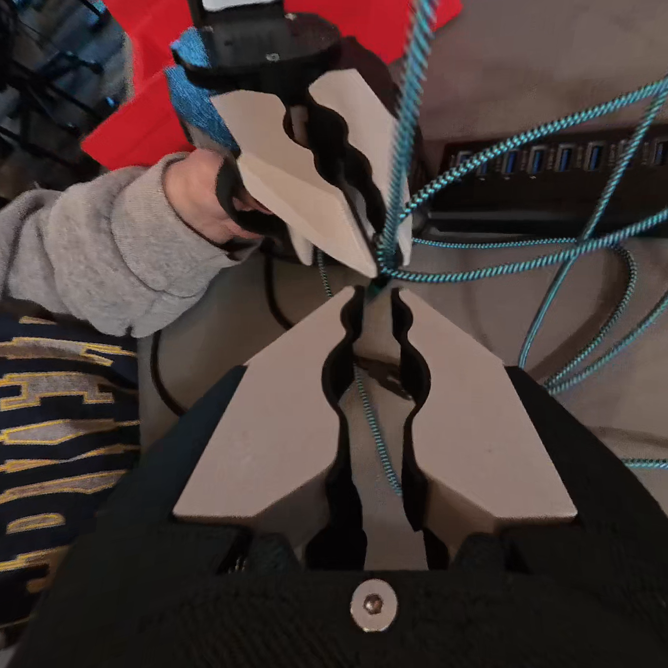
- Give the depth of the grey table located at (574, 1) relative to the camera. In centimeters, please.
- 22.7 centimeters
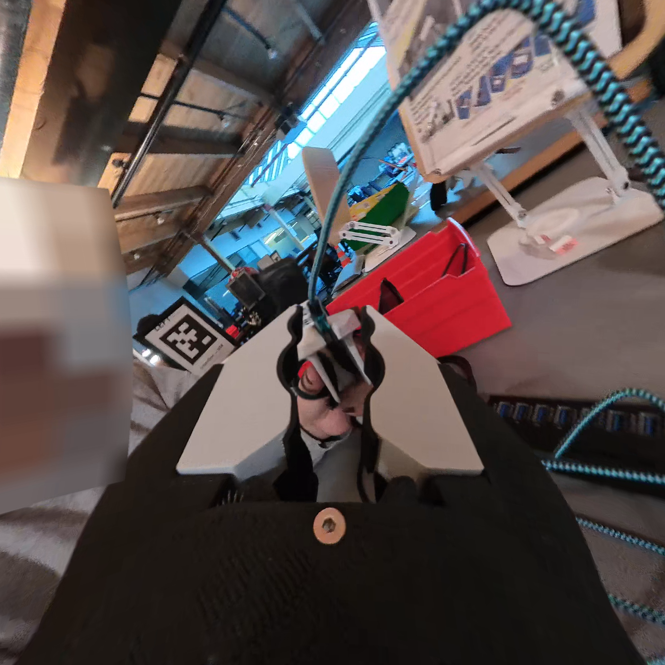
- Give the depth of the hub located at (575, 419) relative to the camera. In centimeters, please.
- 18.9 centimeters
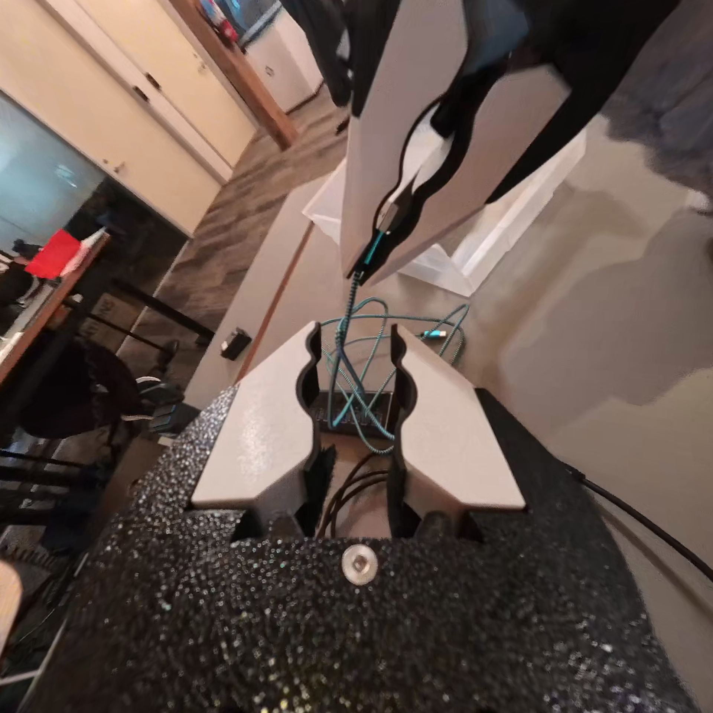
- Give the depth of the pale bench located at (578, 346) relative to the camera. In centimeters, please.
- 27.1 centimeters
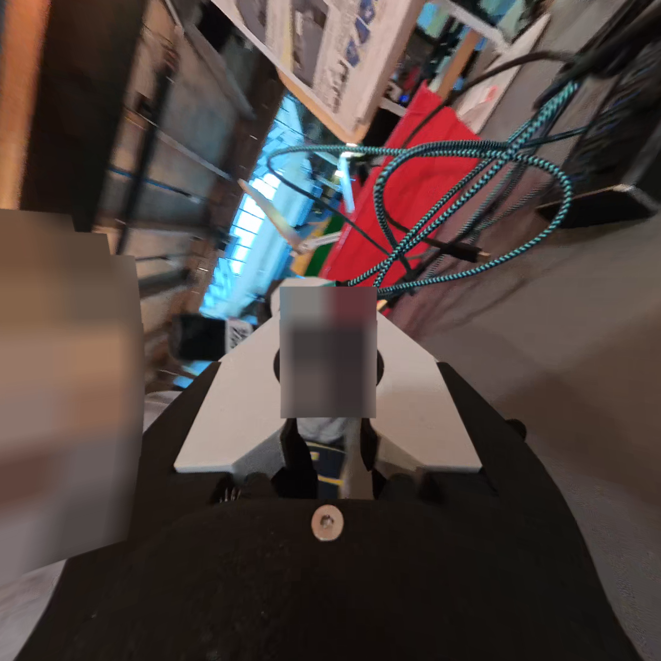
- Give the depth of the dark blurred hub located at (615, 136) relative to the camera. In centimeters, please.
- 12.8 centimeters
